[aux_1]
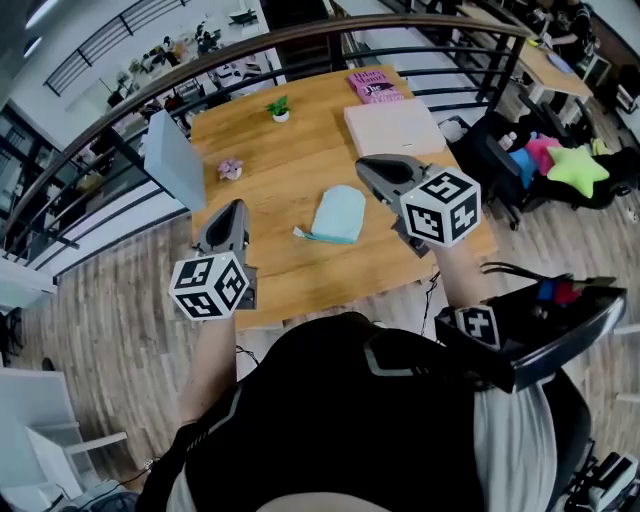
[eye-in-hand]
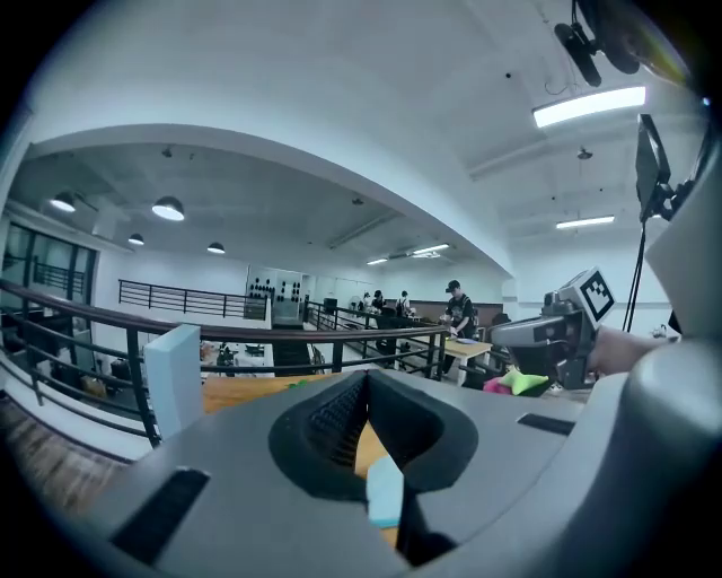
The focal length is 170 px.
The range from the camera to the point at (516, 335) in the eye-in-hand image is 0.16 metres.
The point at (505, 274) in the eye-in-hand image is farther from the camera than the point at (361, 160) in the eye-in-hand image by 2.24 metres.
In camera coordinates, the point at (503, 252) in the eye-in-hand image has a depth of 3.08 metres.
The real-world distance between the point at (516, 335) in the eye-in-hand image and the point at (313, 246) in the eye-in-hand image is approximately 5.96 metres.
